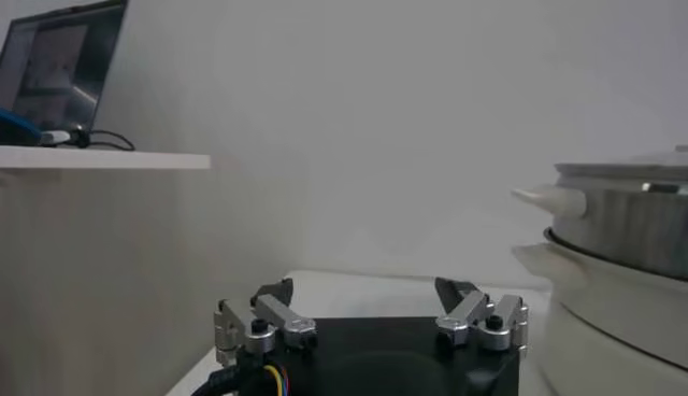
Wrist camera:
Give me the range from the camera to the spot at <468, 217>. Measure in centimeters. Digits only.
65.2
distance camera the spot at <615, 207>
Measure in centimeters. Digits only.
26.3
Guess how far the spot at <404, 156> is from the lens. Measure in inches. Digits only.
25.9
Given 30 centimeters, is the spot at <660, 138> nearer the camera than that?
Nope
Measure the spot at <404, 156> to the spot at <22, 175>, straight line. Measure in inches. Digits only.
34.5
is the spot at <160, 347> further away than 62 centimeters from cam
Yep
